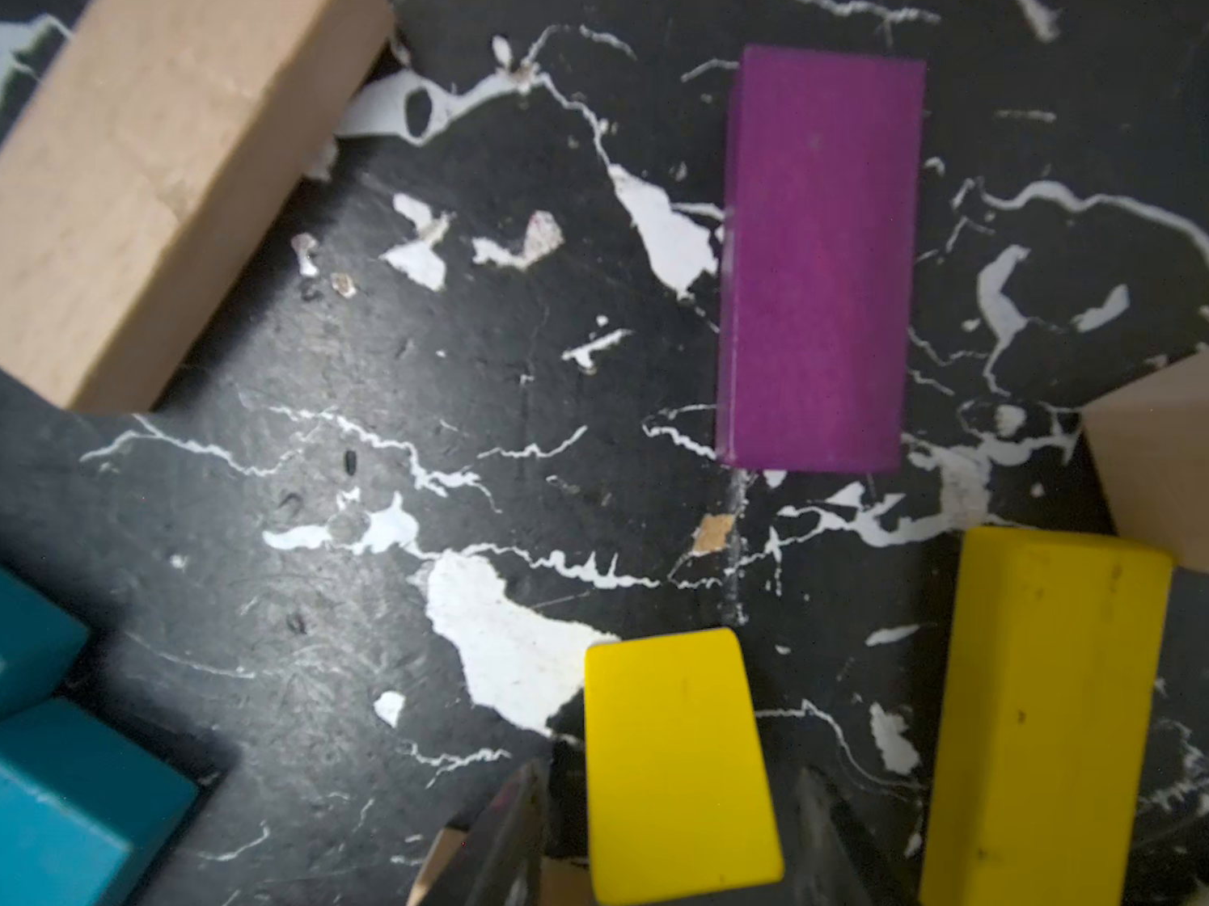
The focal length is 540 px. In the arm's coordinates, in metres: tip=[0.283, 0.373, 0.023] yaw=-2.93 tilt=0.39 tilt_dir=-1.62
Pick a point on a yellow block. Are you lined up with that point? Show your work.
Yellow block: pixel (678, 726)
Going straight down, the gripper lands at: (674, 795)
Offset right in the image ≈ -0.001 m
Offset up in the image ≈ 0.016 m
Image right, in the arm's axes = (cos(yaw), sin(yaw)) = (cos(-2.93), sin(-2.93)) = (-0.978, -0.210)
Image up, in the arm's axes = (-sin(yaw), cos(yaw)) = (0.210, -0.978)
Move = offset right * image right + offset up * image up = -0.001 * (-0.978, -0.210) + 0.016 * (0.210, -0.978) = (0.004, -0.015) m
Target = tip + move = (0.283, 0.373) + (0.004, -0.015) = (0.287, 0.358) m
Length of the move = sqrt(0.004^2 + (-0.015)^2) = 0.016 m
Lined up (within 0.02 m)? 0.016 < 0.02, so yes
